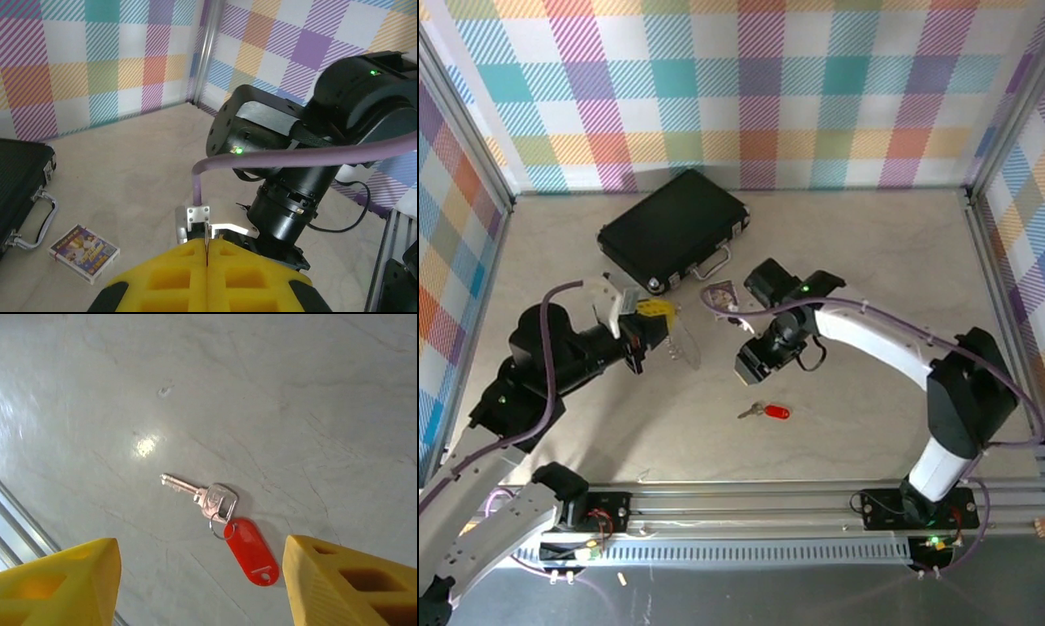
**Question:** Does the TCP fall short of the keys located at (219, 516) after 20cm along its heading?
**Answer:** no

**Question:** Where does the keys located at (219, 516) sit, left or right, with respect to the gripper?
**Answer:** right

